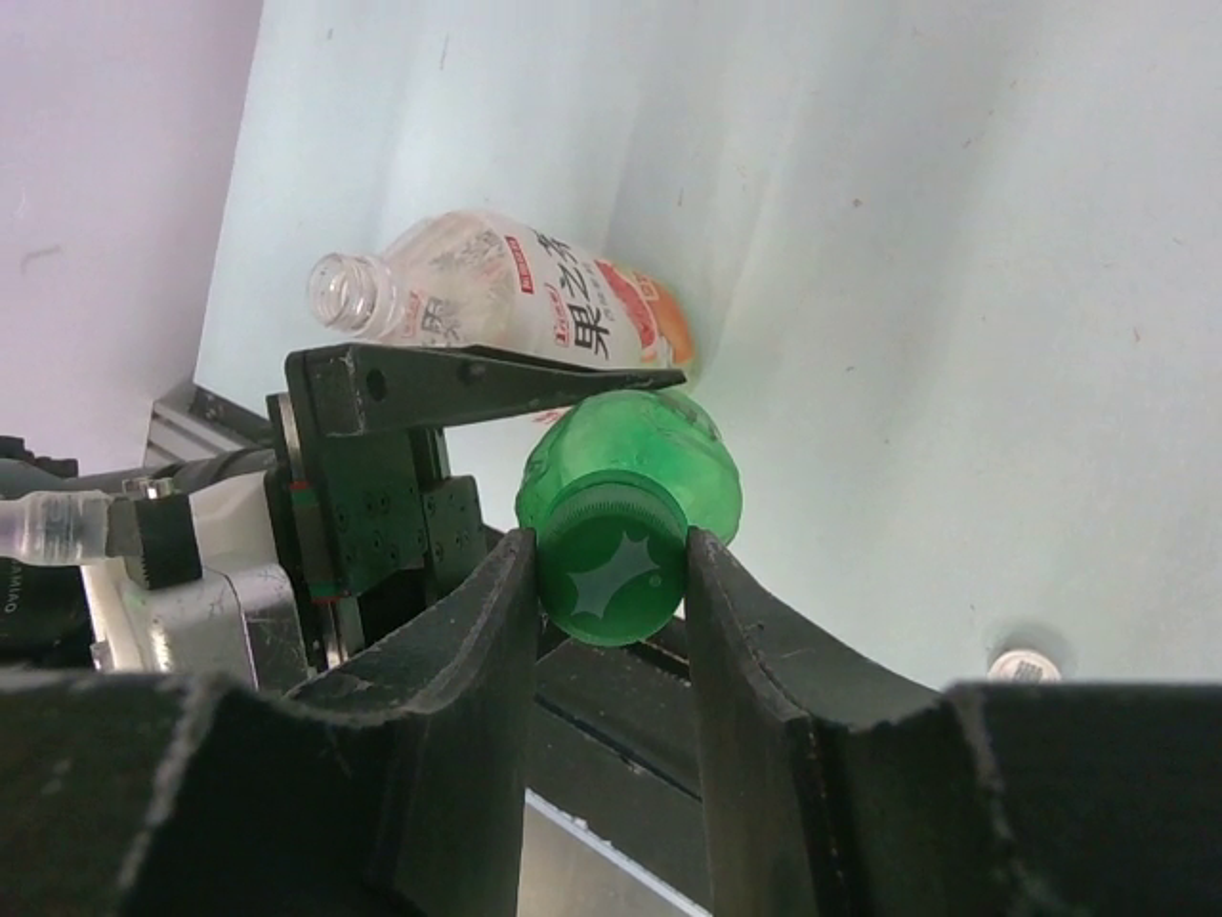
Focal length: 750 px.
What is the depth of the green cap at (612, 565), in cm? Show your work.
Physical span ≈ 3.3 cm
Opposite edges: (612, 472), (612, 644)
Apparent span = 644 − 472 = 172 px
Distance = focal length × physical span / apparent span = 750 × 3.3 / 172 = 14.4 cm
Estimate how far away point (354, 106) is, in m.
0.60
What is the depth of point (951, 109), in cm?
36.5
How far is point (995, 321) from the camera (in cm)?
35.5
